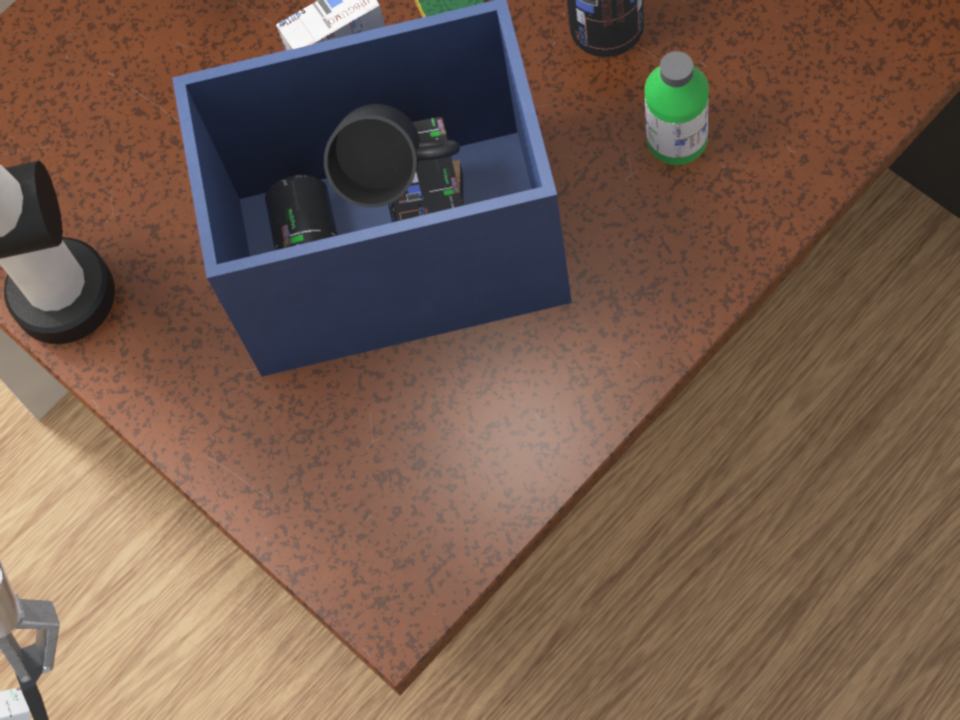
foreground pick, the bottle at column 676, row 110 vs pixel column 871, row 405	The bottle at column 676, row 110
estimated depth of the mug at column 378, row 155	1.69 metres
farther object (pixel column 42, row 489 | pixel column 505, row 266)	Pixel column 42, row 489
